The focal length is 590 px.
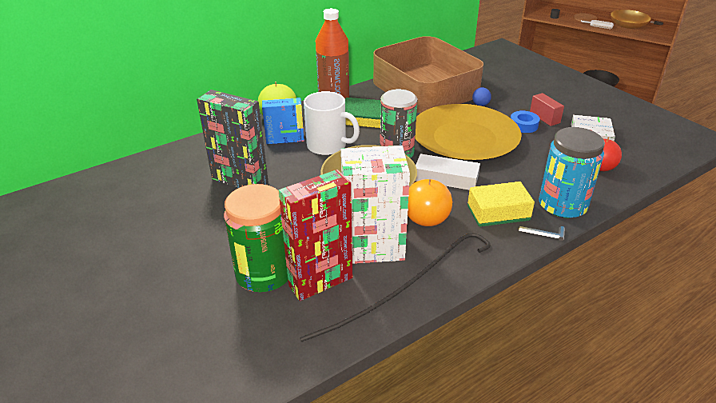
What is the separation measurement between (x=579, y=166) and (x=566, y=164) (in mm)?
19

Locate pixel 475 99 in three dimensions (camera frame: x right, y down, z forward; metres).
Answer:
(0.251, -0.219, 1.274)

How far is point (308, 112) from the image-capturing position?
1.101m

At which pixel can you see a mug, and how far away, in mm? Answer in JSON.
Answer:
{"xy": [327, 122], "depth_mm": 1099}

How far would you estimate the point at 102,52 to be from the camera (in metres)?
1.127

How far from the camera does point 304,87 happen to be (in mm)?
1438

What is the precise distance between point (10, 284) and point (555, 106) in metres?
1.018

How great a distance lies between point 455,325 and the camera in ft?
5.985

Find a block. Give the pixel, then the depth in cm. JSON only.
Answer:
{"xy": [546, 109], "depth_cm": 121.5}

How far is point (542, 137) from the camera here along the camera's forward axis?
3.897 ft

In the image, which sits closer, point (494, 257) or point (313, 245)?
point (313, 245)

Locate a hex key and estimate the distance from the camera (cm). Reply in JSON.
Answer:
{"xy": [544, 233], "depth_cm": 94.3}

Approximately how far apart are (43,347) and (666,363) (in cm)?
162.2

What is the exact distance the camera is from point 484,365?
1.706 metres

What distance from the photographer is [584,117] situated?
1.204 meters

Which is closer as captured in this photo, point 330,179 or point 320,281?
point 330,179

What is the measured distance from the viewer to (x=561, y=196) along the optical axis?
3.139 feet

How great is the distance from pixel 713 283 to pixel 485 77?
46.43 inches

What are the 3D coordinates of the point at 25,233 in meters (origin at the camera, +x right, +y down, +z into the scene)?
(-0.539, 0.052, 0.961)

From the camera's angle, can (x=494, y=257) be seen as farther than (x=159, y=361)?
Yes

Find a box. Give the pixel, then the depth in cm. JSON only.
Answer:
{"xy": [317, 233], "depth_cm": 78.6}
